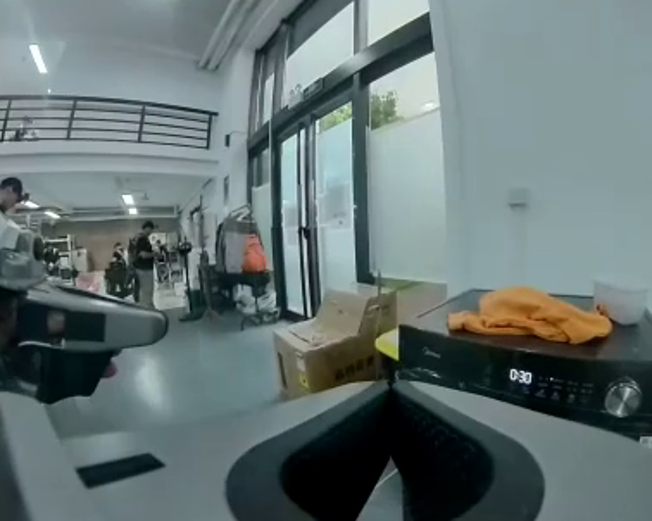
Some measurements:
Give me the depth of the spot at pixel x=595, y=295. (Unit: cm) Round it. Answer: ~42 cm
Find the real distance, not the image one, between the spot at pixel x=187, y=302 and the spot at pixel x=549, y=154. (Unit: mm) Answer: ~5057 mm
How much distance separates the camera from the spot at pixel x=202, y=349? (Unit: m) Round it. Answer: ~2.73 m
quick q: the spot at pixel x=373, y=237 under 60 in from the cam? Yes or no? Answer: no
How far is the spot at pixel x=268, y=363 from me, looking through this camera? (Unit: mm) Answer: ~2310 mm
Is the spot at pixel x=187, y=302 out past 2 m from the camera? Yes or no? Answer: yes
